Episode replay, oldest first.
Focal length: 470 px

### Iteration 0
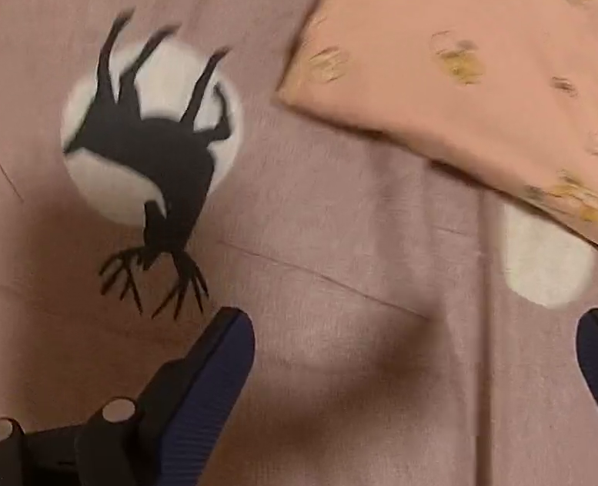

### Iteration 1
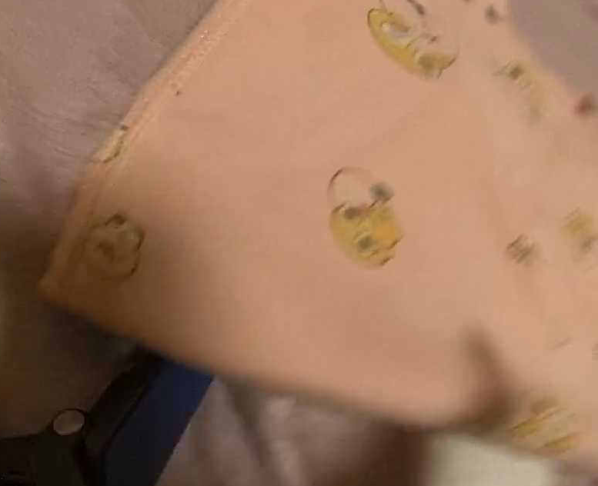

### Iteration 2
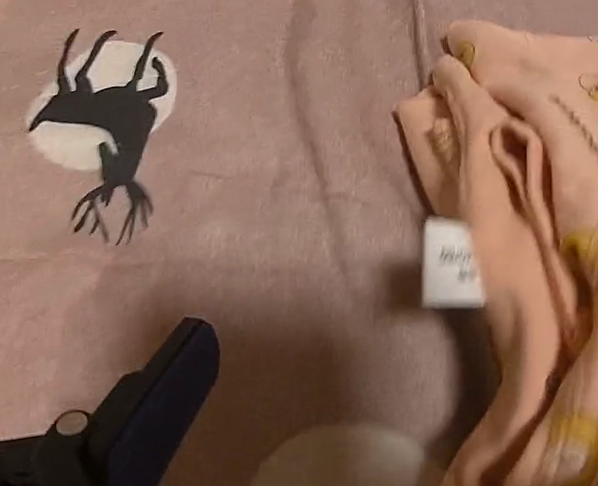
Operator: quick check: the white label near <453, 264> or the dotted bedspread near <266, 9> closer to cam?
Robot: the white label
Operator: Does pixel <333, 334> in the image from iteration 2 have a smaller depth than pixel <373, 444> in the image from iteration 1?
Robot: nope
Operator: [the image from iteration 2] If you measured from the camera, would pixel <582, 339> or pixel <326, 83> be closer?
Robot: pixel <582, 339>
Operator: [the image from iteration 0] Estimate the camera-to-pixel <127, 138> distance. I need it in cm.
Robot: 16.1 centimeters
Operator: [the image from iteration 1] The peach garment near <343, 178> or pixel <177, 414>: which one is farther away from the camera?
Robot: the peach garment near <343, 178>
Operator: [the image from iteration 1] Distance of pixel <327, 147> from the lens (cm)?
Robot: 12.7 centimeters
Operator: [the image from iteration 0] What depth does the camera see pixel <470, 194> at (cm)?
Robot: 18.5 centimeters
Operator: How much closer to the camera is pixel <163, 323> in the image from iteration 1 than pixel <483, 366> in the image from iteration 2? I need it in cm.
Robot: 4.5 centimeters
